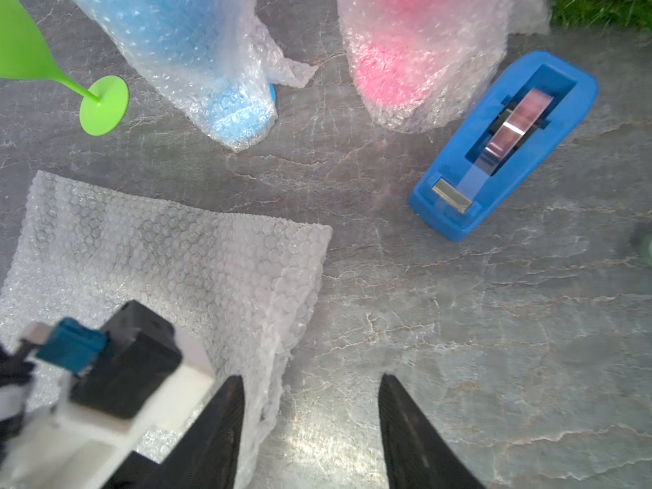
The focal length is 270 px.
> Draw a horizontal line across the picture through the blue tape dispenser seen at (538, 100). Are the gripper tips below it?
Yes
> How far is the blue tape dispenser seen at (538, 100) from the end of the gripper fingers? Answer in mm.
198 millimetres
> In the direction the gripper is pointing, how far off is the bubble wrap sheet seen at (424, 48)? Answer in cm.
16.6 centimetres
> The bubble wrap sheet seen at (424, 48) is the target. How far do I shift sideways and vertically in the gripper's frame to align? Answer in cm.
Right by 8.0 centimetres; up by 11.3 centimetres
